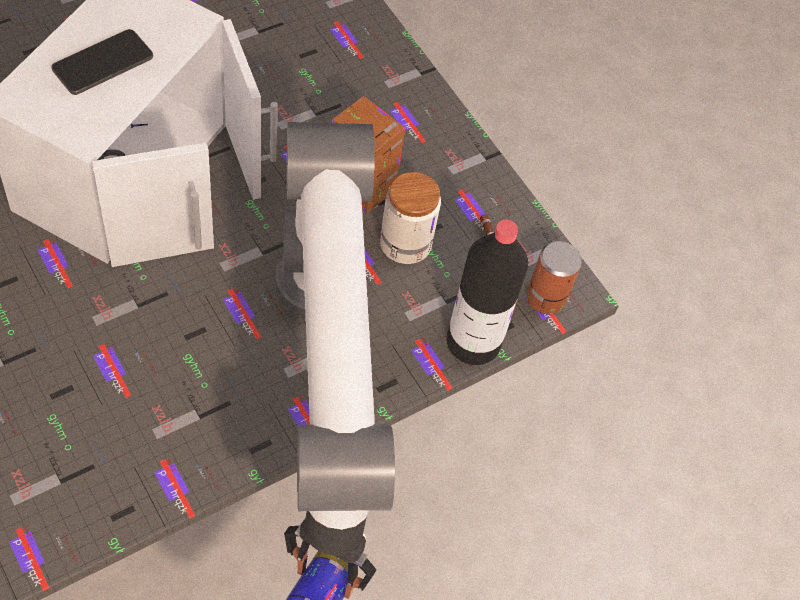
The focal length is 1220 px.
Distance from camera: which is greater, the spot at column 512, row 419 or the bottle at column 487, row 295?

The spot at column 512, row 419.

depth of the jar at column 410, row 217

1.90 m.

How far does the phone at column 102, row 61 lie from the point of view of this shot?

1.83 m.

